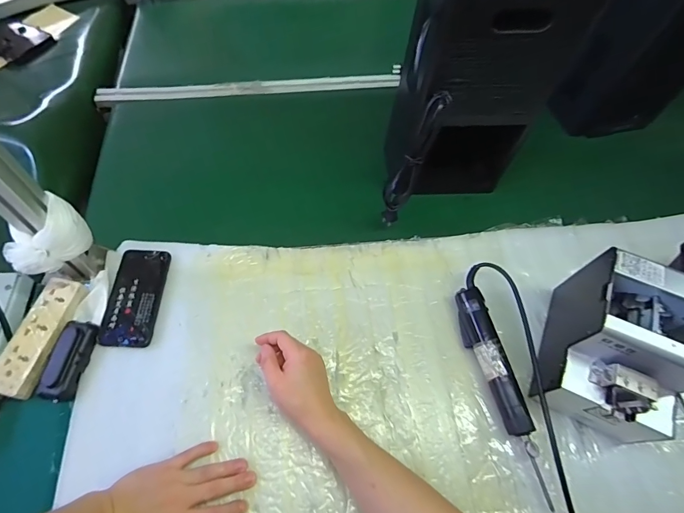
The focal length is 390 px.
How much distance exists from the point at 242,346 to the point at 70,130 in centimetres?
60.1

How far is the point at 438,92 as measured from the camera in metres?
0.560

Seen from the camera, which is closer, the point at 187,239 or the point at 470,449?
the point at 470,449

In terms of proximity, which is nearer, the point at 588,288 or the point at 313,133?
the point at 588,288

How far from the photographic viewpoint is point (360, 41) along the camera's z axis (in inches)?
39.16

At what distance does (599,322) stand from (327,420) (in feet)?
1.076

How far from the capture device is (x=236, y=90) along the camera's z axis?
33.30 inches

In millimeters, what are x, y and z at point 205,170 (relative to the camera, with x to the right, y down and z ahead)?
(-285, -179, 780)

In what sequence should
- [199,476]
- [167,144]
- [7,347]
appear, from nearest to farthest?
[199,476]
[7,347]
[167,144]

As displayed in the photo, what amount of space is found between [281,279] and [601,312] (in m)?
0.417

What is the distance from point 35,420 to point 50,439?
1.36 inches

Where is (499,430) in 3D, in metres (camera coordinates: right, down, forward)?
(0.204, 0.228, 0.532)

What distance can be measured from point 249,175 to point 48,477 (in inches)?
23.00

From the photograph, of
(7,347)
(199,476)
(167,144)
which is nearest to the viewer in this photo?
(199,476)

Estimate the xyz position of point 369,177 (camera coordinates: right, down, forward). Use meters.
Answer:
(0.048, -0.149, 0.738)

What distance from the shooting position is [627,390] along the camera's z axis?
1.540 ft

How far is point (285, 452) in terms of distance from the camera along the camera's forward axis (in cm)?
49.2

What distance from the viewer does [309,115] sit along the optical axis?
2.453 feet

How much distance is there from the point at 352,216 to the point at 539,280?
33.5 cm

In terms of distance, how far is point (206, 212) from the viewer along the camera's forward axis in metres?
0.789

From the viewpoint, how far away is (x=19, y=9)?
93.0cm

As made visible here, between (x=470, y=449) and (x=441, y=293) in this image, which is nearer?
(x=470, y=449)

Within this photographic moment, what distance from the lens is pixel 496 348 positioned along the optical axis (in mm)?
545
